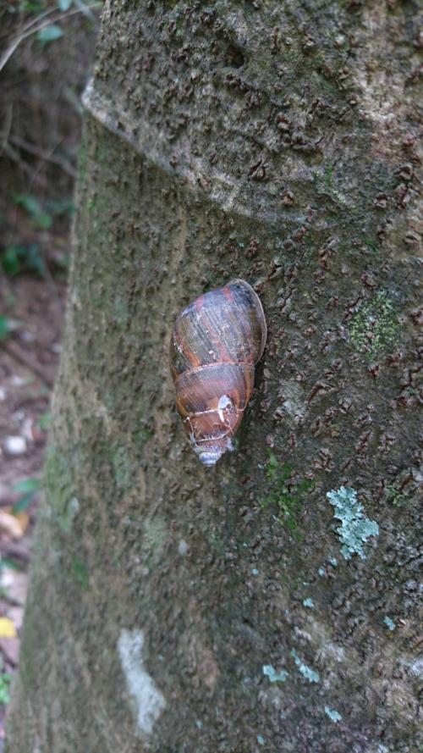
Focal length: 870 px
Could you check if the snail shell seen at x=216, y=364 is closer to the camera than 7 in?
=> nope
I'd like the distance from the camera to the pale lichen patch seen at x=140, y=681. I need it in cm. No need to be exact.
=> 36 cm
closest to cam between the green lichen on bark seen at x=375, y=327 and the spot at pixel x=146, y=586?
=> the green lichen on bark seen at x=375, y=327
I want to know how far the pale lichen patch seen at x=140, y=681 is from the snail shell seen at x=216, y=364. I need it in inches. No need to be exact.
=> 6 in
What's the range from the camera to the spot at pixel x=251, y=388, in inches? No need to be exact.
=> 12 in
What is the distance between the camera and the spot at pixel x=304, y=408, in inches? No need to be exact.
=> 11 in
